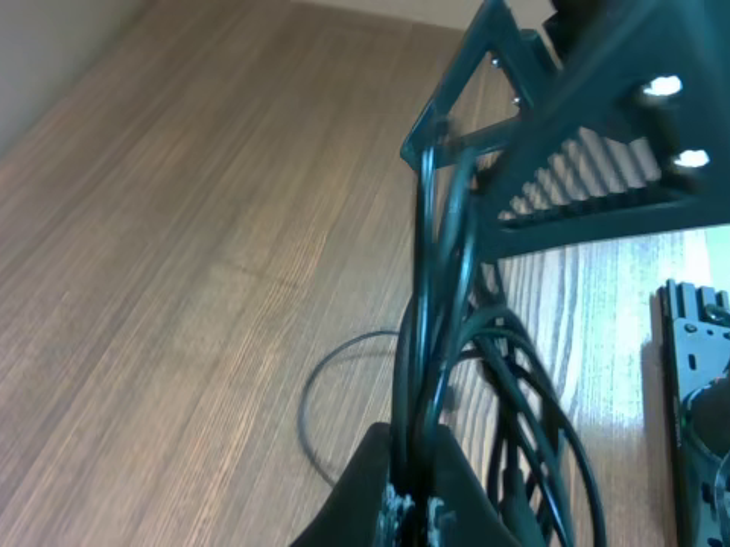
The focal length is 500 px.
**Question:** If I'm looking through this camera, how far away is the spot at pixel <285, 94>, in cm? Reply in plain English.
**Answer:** The depth is 64.8cm.

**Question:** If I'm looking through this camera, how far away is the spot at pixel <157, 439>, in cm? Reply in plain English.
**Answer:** The depth is 41.6cm.

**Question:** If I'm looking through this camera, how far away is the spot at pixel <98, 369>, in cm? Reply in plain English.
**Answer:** The depth is 45.1cm.

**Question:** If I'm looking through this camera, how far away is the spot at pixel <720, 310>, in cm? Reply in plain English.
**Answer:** The depth is 43.8cm.

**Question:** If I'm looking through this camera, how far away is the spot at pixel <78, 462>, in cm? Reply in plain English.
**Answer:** The depth is 40.9cm.

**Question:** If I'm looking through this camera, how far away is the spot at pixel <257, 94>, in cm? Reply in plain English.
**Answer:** The depth is 64.8cm.

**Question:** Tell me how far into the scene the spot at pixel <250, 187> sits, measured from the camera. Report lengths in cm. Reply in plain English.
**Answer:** Roughly 56.3cm.

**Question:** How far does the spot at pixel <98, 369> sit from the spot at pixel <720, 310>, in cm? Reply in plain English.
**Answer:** Close to 57.3cm.

